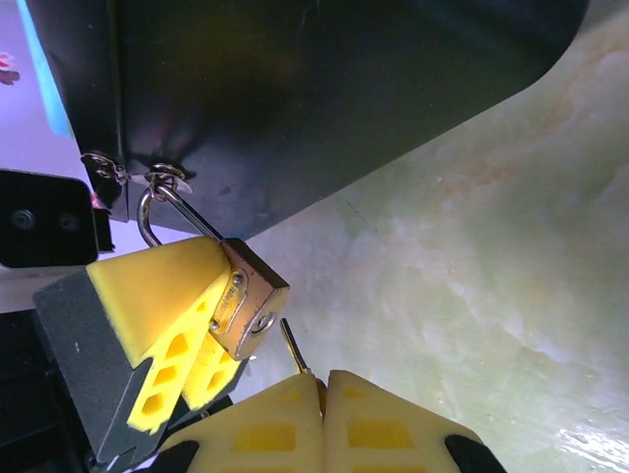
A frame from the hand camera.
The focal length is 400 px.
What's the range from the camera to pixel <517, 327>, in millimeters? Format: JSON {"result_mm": 127}
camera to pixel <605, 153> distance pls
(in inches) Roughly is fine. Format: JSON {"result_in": 4}
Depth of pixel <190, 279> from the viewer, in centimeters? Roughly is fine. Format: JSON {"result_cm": 12}
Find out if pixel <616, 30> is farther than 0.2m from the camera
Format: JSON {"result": false}
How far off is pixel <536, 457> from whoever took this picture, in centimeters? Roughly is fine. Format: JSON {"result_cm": 12}
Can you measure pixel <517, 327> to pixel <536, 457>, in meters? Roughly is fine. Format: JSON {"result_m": 0.04}
